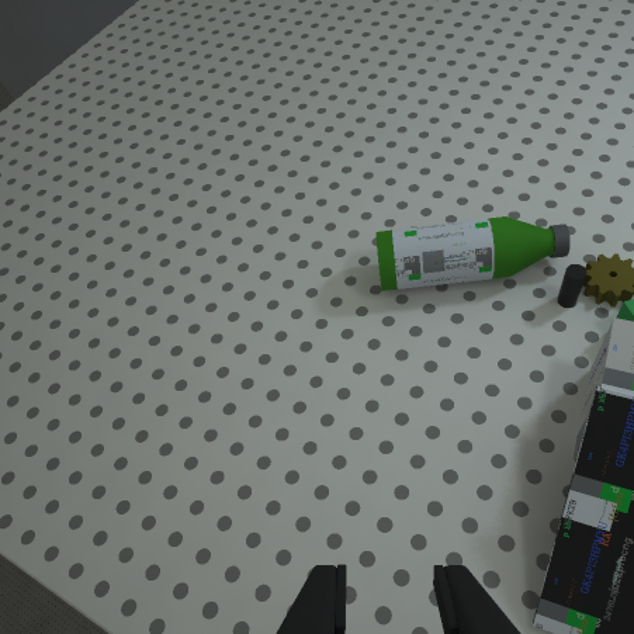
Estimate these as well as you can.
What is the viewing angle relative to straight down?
~38°.
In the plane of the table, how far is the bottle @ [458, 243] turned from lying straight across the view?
~0°.
